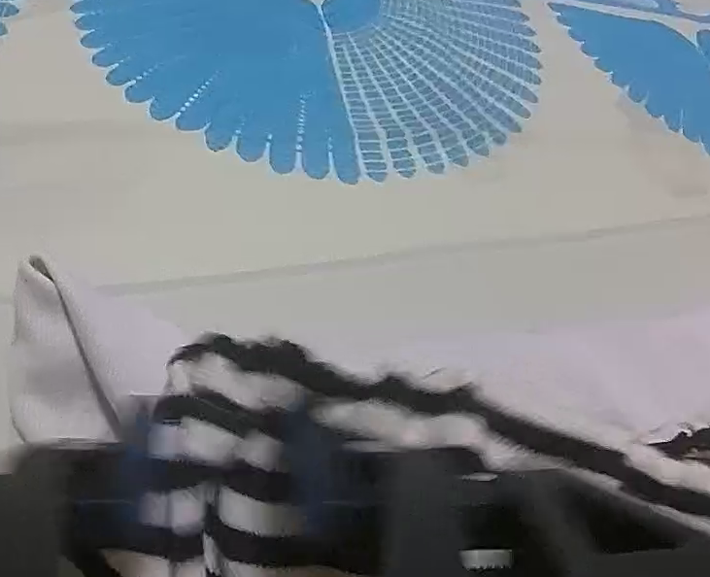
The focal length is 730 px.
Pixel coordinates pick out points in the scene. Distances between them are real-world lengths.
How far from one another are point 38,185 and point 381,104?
0.539 ft

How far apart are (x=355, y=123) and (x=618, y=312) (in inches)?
5.72

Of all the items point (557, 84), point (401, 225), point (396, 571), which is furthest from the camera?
point (557, 84)

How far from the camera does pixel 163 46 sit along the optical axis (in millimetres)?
322

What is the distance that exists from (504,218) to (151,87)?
0.167 m

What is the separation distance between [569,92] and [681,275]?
0.419ft

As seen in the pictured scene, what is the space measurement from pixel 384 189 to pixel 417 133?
0.044 metres

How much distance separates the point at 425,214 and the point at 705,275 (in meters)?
0.150

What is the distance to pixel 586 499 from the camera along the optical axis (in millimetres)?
90

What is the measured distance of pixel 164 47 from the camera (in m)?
0.321

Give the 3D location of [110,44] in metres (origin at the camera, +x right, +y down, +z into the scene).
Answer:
(-0.113, -0.115, 0.312)

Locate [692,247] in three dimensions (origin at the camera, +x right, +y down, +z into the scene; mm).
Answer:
(172, -18, 339)

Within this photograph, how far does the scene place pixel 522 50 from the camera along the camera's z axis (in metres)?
0.402

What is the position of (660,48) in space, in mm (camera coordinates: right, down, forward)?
(221, -161, 457)

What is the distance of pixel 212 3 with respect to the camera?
1.148 ft

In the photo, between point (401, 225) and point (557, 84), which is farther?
point (557, 84)

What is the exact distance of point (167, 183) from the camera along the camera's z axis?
0.909 feet

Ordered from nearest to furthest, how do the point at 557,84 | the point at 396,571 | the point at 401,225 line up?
the point at 396,571 < the point at 401,225 < the point at 557,84

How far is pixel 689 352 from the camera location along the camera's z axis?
272 mm

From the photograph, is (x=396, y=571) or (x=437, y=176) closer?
(x=396, y=571)

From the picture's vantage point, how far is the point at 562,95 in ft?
1.266

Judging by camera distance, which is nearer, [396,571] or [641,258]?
[396,571]

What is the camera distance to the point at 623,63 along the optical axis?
0.429m
